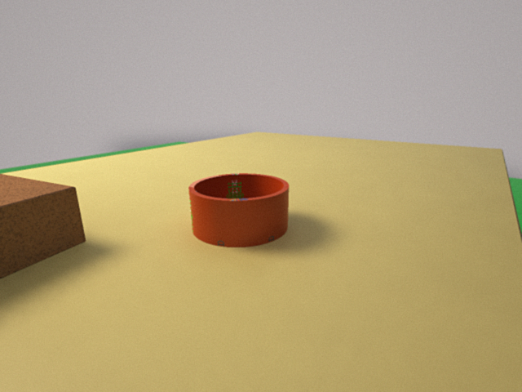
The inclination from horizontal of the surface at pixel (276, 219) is 89 deg.
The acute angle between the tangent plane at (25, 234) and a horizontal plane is 90 deg.
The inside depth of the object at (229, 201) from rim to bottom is 1.3 in.
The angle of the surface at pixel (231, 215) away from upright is 0 deg.
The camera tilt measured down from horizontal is 18 deg.
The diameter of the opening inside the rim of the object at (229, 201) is 2.8 in.
